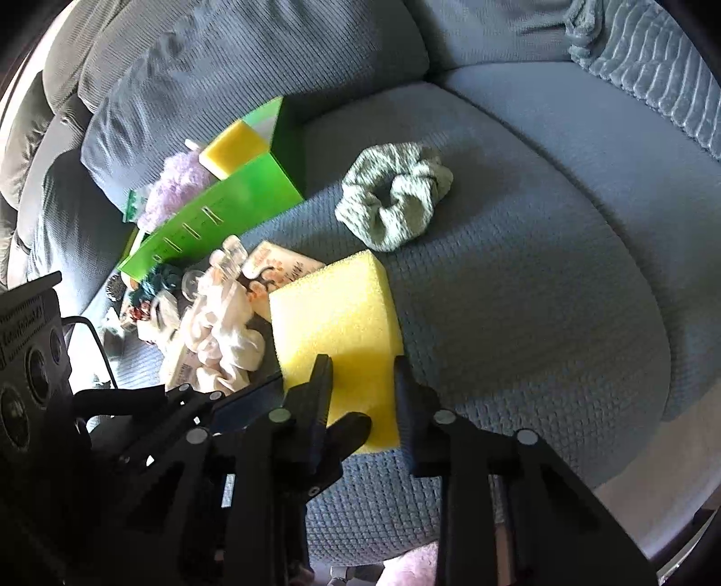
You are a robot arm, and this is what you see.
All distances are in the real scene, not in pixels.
The distance separating point column 226, row 362 and point column 161, row 376 is roughly 0.084 metres.
Of point column 517, row 397 and point column 226, row 362, the one in front from the camera's view is point column 517, row 397.
Comparing point column 459, row 120 and point column 161, row 376, the more distant object is point column 459, row 120.
From the viewpoint of this photo, point column 519, row 422 is 0.122 metres away.
Of the two, point column 493, row 350 and point column 148, row 271, the farther is point column 148, row 271.
